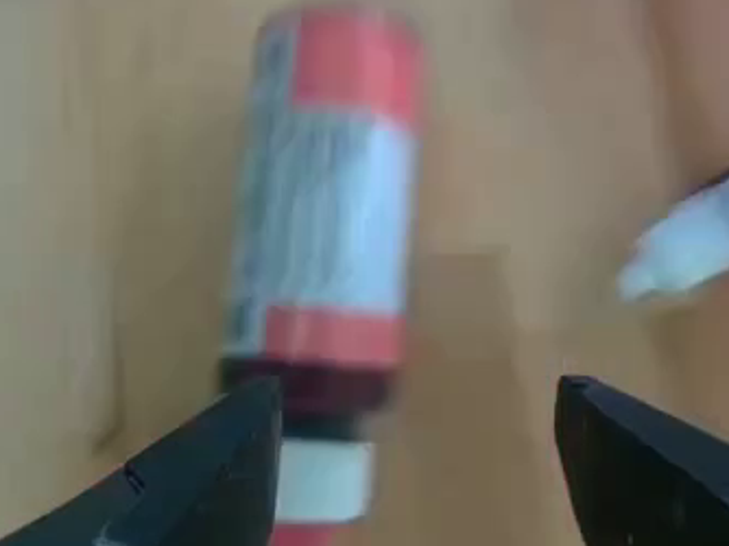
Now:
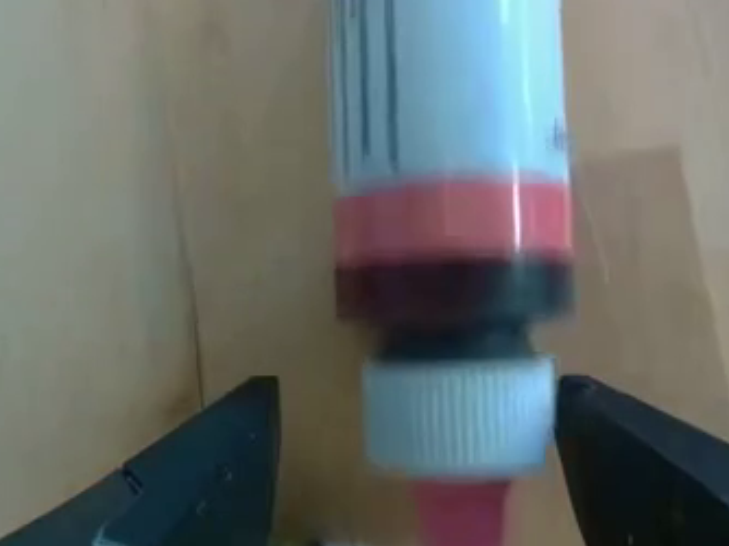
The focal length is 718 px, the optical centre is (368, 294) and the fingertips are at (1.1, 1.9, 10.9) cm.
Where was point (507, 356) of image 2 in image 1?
[342, 438]
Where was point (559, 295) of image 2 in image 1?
[383, 395]
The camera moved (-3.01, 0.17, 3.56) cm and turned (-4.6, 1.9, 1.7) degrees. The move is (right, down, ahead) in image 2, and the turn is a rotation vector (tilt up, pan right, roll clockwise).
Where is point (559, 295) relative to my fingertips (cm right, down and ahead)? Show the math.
In image 1: (383, 395)
Lens distortion: small
Without the rotation = (383, 395) rotated by (4.6, -1.9, -1.7) degrees = (361, 337)
Disparity in x = 361 - 559 = -198 px
Pixels from centre = 361 - 368 = -7 px
Depth = (focal length · move right - pixels from centre · move ahead) / disparity = (718 · (-3.01) - (-7) · 3.56) / (-198) = (-2161.18 - (-24.92)) / (-198) = -2136.26 / (-198) = 10.8 cm
Right of the camera = (x - centre x) · depth / focal length = (559 - 368) · 10.8 / 718 = 2.9 cm
Down from the camera = (y - centre y) · depth / focal length = (295 - 294) · 10.8 / 718 = 0.0 cm
Offset = (right, down, depth) - fingertips = (2.9, 0.0, 10.8) - (1.1, 1.9, 10.9) = (1.8, -1.9, -0.1) cm
If I closed now, would that point be between the fingertips? maybe
